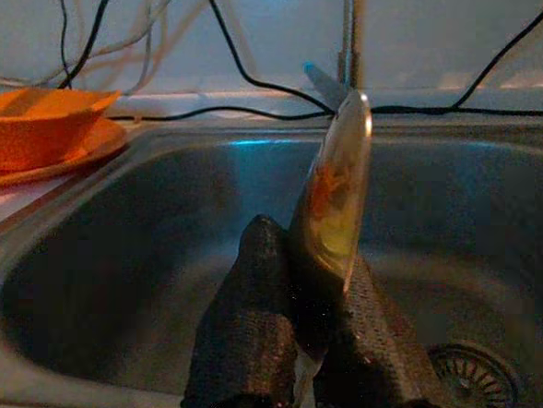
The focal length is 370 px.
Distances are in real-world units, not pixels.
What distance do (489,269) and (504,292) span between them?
2.8cm

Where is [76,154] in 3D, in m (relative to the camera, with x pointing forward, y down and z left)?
(0.375, -0.050, 0.200)

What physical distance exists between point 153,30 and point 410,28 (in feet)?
1.022

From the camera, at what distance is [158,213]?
0.405 meters

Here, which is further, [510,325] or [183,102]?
[183,102]

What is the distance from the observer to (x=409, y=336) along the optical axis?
0.062m

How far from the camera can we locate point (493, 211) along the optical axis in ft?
1.277

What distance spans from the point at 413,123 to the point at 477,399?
11.67 inches

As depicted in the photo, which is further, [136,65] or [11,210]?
[136,65]

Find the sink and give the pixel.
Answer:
(140, 266)

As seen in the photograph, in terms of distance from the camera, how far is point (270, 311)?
63 millimetres

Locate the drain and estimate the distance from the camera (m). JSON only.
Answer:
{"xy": [472, 377], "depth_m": 0.357}

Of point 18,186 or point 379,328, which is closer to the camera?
point 379,328

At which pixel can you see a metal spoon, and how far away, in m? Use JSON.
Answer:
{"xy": [336, 198], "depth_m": 0.065}

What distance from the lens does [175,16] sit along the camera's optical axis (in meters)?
0.451

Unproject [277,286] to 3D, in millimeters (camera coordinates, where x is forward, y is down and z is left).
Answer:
(67, 15, -1)

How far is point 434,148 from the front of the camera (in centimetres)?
39.6

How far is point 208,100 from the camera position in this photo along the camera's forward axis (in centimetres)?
50.0

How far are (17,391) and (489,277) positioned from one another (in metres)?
0.437

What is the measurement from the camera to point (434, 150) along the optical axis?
15.62 inches
